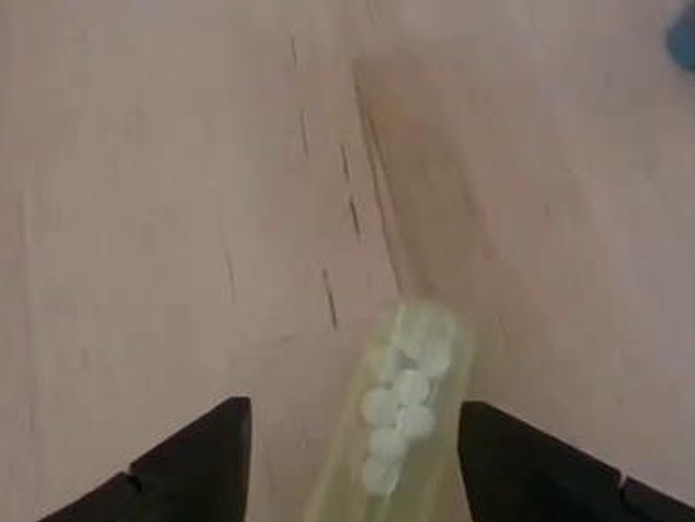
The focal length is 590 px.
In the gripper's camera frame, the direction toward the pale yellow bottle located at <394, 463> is down.
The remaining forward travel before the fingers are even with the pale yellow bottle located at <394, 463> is 1.3 centimeters.
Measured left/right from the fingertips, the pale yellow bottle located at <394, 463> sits 0.7 centimeters right.
